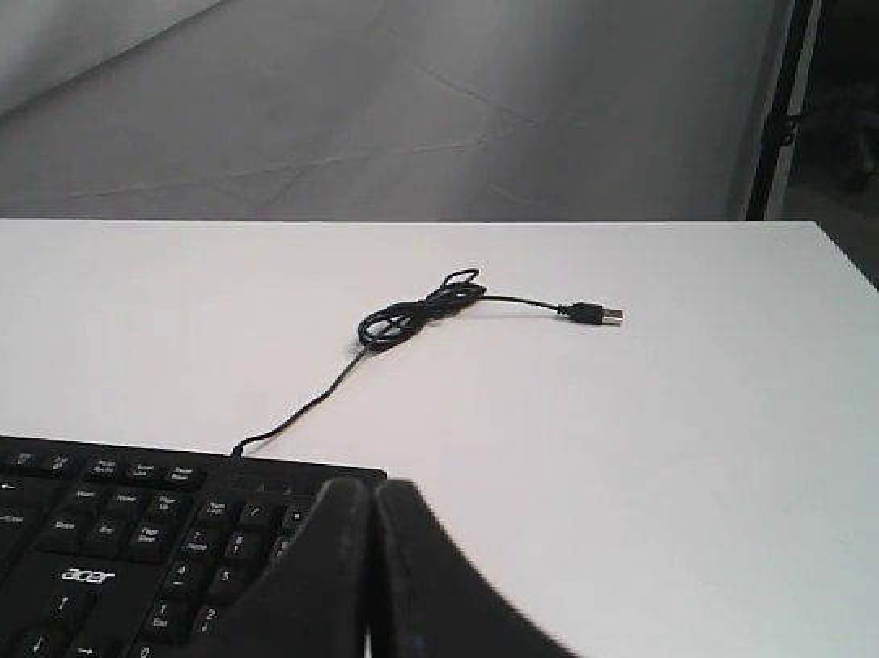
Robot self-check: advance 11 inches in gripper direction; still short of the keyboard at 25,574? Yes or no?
No.
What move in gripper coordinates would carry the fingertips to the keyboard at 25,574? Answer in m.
0.141 meters to the left, 0.133 meters down, 0.187 meters forward.
